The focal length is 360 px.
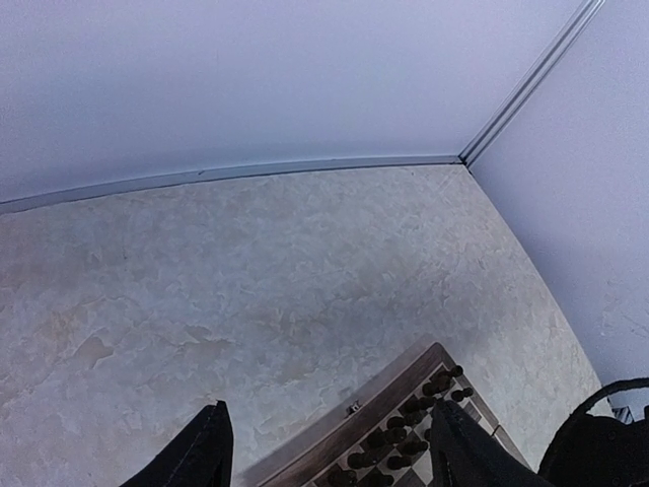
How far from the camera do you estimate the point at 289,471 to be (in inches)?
11.00

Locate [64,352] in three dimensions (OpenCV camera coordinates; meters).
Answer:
(-0.254, 0.105, 0.274)

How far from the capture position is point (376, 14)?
1.279ft

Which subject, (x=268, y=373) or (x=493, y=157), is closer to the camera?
(x=268, y=373)

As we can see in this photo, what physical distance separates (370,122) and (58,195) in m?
0.49

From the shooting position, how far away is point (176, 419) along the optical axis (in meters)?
0.29

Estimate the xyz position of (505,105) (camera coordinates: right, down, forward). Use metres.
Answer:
(0.409, -0.316, 0.703)

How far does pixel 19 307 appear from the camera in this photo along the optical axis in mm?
272

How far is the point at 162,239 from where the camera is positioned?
0.39 meters

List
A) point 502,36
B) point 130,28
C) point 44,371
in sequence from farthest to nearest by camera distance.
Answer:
point 502,36 > point 130,28 > point 44,371

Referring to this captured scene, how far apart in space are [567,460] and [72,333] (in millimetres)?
411

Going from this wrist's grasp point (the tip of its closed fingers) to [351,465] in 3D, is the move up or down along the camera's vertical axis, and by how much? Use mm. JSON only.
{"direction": "down", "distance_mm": 162}

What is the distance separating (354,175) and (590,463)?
526mm

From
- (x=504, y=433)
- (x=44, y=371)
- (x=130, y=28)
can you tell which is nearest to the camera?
(x=44, y=371)

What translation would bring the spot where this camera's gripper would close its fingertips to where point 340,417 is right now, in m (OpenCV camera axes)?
(0.014, 0.132, 0.254)

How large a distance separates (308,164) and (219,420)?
0.52 metres

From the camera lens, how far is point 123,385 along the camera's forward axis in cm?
28.5

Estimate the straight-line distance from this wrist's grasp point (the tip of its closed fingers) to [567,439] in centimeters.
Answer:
15.0

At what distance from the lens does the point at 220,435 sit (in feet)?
0.29

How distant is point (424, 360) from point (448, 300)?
0.452 ft

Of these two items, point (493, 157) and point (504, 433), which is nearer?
point (504, 433)

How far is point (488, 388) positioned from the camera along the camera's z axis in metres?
0.45

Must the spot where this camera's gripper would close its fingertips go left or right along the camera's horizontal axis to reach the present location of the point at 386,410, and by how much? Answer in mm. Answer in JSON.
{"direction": "right", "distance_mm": 64}

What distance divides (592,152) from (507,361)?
0.47 m

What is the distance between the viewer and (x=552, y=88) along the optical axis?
0.62 metres

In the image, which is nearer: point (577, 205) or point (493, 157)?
point (577, 205)

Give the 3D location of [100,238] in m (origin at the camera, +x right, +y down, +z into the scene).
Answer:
(-0.257, -0.006, 0.355)
